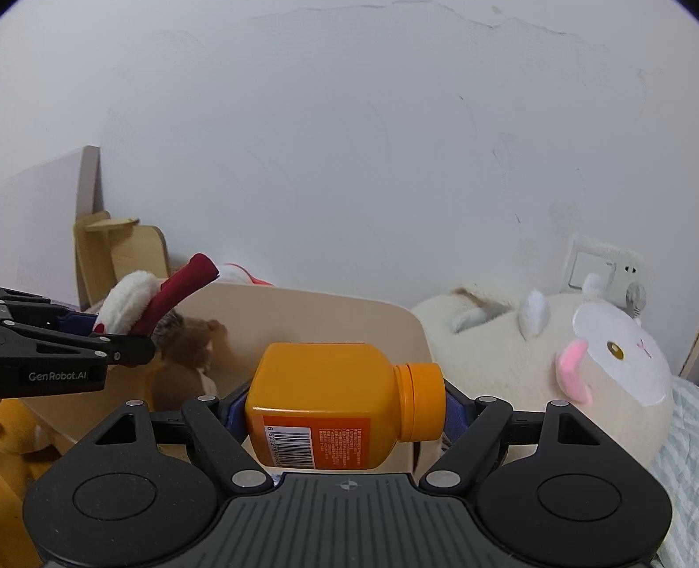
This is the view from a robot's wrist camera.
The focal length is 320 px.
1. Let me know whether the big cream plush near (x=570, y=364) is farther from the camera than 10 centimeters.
Yes
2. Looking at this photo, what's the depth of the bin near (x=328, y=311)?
30.2 centimeters
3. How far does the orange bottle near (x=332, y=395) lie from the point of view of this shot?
9.6 centimeters
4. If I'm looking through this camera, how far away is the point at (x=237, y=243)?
48.4 centimeters
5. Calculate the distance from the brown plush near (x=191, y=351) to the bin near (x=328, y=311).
13.7 centimeters
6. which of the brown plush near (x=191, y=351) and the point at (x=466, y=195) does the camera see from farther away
The point at (x=466, y=195)
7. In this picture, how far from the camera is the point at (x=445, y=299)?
37.4 centimeters
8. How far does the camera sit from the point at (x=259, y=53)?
36.9 centimeters
